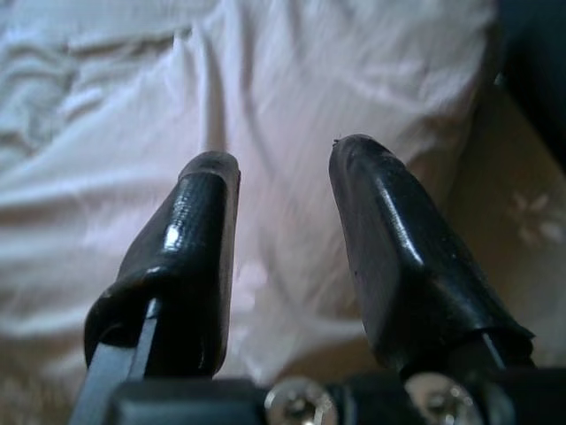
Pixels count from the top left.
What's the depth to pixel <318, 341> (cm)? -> Roughly 20.5cm
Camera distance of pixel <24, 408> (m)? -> Roughly 0.265m
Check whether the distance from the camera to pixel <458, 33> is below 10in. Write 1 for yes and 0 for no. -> 0
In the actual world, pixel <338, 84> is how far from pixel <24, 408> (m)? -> Roughly 0.375m
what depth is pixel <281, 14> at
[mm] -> Roughly 415mm
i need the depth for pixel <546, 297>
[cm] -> Roughly 34.6cm
